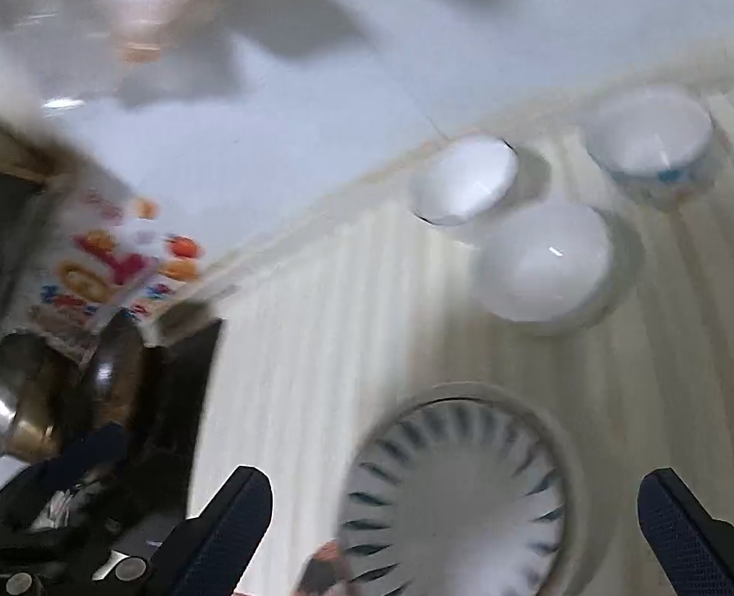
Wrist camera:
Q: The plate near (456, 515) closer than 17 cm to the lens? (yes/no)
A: No.
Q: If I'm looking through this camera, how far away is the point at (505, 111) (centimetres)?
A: It's 45.9 cm away.
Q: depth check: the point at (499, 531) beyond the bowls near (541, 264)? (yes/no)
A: No.
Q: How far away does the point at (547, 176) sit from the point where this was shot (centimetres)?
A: I'd say 43.2 cm.
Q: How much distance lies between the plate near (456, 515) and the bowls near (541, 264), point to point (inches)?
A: Best guess: 8.7 in.
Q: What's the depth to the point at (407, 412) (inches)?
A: It's 13.6 in away.
